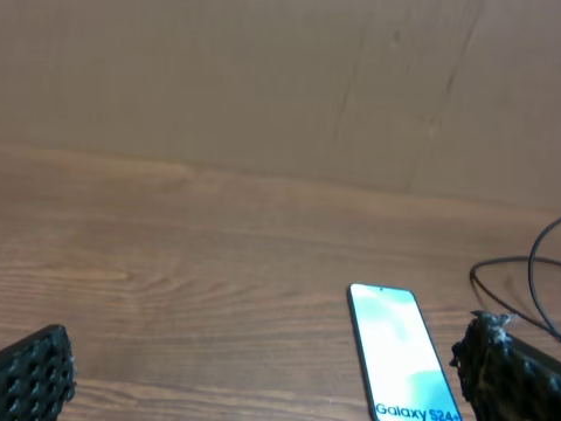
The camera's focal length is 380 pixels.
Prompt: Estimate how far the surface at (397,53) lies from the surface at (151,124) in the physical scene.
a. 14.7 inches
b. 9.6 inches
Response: a

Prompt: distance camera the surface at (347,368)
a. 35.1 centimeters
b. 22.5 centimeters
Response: a

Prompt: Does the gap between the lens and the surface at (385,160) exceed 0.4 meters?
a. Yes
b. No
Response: a

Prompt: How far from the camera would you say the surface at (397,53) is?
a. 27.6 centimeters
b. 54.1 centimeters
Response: b

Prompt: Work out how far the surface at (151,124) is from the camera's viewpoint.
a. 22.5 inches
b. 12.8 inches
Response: a

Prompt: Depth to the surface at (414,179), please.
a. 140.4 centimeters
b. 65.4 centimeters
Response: b

